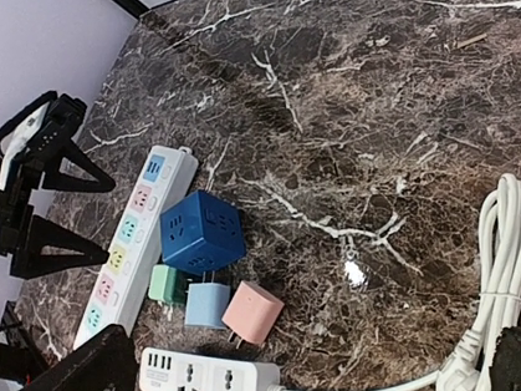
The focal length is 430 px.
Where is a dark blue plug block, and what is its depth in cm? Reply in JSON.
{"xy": [199, 229], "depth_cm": 37.2}
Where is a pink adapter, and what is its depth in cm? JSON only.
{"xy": [253, 313], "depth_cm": 34.0}
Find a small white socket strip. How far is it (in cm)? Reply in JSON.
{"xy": [230, 387], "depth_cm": 31.5}
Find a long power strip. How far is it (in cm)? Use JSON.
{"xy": [169, 169], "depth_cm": 49.1}
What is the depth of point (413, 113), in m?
0.38
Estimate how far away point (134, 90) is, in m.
0.72
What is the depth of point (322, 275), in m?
0.35
